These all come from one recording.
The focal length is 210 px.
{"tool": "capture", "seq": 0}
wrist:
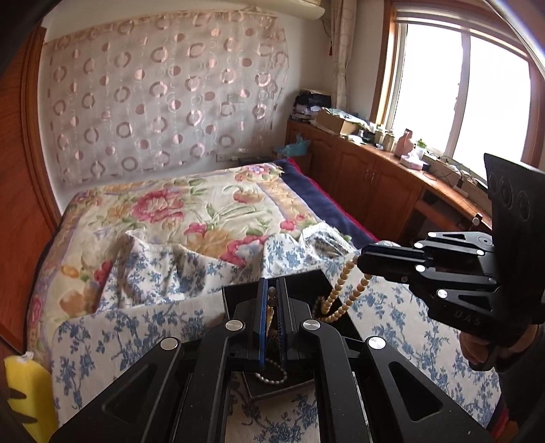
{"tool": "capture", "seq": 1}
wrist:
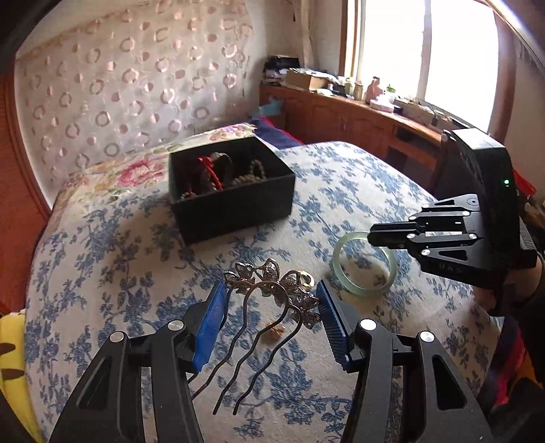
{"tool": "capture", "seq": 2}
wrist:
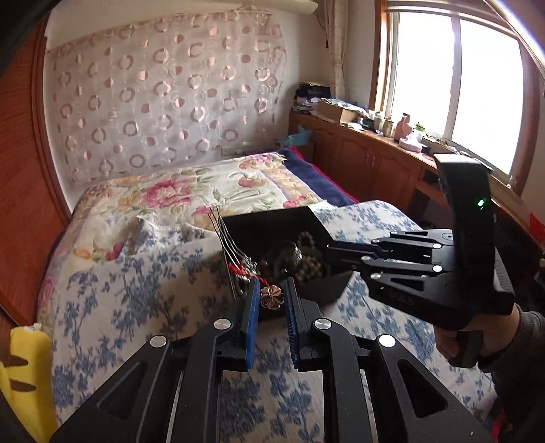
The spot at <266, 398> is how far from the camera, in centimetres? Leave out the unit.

14.9

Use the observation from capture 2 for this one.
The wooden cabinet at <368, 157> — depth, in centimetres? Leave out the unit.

134.2

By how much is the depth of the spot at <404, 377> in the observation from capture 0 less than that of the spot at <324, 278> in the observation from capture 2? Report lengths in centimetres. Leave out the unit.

14.7

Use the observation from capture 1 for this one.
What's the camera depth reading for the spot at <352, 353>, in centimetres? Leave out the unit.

6.3

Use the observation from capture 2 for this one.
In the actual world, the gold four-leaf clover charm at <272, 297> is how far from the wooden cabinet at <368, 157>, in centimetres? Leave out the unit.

152.2

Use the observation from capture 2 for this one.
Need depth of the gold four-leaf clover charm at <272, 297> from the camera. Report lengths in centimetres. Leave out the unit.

12.2

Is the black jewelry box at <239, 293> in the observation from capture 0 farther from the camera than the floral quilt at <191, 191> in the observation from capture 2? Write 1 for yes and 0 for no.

0

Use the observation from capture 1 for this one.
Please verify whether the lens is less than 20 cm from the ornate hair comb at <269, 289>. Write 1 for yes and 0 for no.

1

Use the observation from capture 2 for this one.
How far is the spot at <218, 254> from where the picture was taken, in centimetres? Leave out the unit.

28.8

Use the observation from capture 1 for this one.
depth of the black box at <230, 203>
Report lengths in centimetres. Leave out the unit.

19.7

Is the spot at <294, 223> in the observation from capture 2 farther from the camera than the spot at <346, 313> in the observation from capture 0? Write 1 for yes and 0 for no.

1

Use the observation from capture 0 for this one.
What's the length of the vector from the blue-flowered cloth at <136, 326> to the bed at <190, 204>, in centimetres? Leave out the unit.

80.2

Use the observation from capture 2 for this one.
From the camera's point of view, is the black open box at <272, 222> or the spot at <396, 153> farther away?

spot at <396, 153>

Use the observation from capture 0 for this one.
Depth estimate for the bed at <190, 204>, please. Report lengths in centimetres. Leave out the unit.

94.2

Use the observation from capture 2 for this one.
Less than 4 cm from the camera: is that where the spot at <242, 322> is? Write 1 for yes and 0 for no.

0

